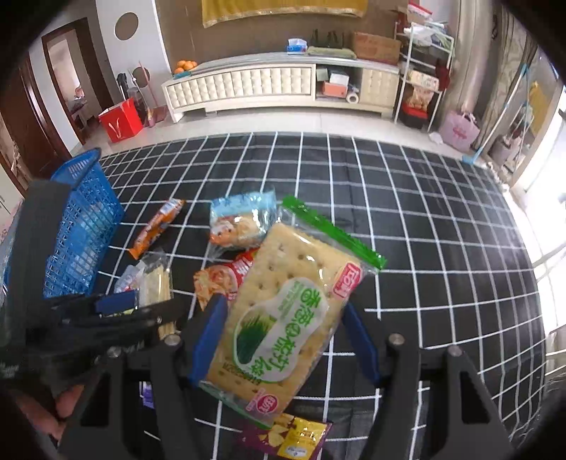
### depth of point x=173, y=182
33.6 centimeters.

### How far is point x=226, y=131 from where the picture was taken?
123.0 centimeters.

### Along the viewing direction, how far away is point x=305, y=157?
34.6 centimeters.

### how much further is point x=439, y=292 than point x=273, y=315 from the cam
10.3 centimeters.

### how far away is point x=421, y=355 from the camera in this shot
6.3 centimeters.

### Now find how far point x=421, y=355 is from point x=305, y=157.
33.9 centimeters.

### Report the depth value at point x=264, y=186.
31.1 centimeters.

